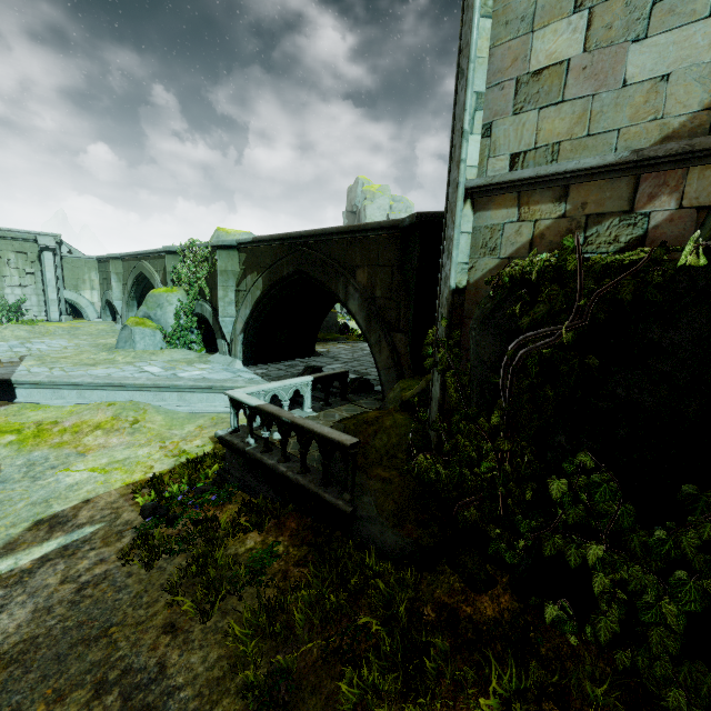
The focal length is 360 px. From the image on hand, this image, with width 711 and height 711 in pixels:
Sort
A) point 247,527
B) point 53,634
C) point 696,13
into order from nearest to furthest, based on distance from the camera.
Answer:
1. point 696,13
2. point 53,634
3. point 247,527

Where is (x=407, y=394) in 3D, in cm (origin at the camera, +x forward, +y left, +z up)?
(712, -103, -79)

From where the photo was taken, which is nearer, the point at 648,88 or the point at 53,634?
the point at 648,88

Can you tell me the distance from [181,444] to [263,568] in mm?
5558

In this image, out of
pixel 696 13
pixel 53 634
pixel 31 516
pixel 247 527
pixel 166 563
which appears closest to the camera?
pixel 696 13

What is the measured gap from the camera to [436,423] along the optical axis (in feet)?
17.7

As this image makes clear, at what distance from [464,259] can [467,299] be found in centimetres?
60

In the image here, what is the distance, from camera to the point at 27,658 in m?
4.20

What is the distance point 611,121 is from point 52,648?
9.05 meters

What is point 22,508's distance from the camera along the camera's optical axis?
698 centimetres

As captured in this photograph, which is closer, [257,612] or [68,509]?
[257,612]

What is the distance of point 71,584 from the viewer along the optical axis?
17.1 feet

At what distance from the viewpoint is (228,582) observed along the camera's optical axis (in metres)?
4.88

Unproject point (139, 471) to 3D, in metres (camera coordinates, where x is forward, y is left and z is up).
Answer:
(8.22, 5.00, -2.68)

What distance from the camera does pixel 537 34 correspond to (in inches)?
175

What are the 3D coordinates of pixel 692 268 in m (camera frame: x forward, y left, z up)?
(3.16, -3.00, 0.77)

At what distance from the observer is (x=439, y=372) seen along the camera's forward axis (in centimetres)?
517

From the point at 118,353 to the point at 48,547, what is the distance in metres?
10.9

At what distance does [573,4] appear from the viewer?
4.18m

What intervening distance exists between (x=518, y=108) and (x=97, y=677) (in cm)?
848

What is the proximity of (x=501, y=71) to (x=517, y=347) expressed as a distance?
147 inches

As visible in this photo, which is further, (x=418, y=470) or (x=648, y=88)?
(x=418, y=470)

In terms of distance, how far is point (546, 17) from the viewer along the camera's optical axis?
4375 millimetres
